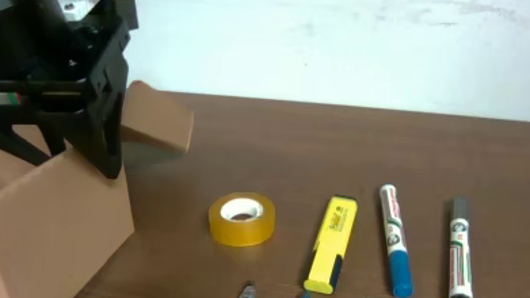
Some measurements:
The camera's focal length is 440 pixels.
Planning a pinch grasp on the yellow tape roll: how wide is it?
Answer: 5.4 centimetres
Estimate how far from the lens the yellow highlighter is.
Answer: 36.7 centimetres
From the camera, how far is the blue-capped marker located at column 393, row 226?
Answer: 36.5 centimetres
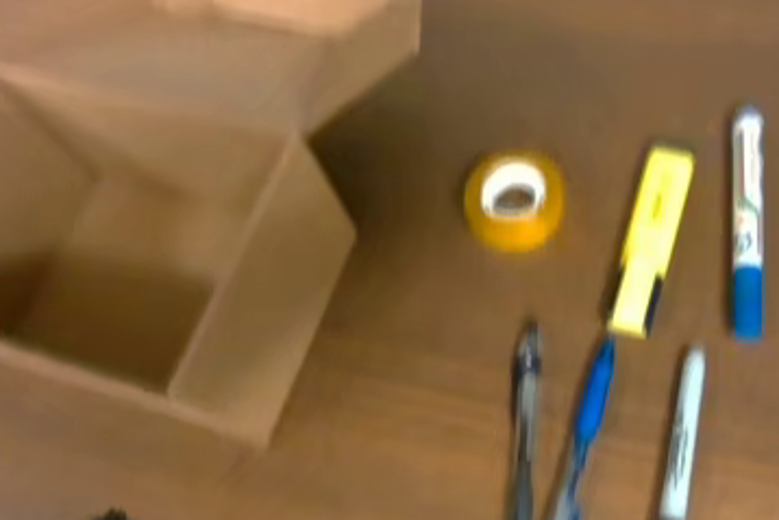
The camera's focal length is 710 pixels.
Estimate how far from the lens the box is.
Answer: 44.4 centimetres
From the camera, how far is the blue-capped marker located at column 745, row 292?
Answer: 36.9 centimetres
